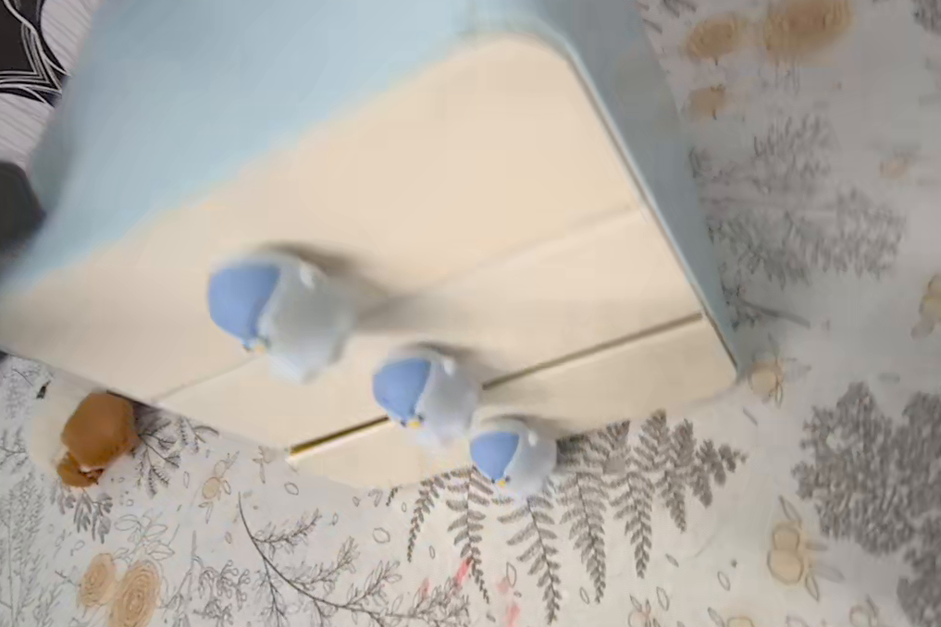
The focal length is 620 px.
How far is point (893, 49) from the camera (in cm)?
26.1
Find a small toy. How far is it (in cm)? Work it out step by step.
Position in the image: (278, 302)
Edge pixels: (248, 348), (314, 267)
Size in pixels = √((314 - 248)² + (348 - 267)²) = 104 px
Actual size ≈ 2.3 cm
Depth = focal length × actual size / size in pixels = 620 × 2.3 / 104 = 13.7 cm
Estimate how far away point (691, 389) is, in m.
0.227
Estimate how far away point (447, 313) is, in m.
0.169
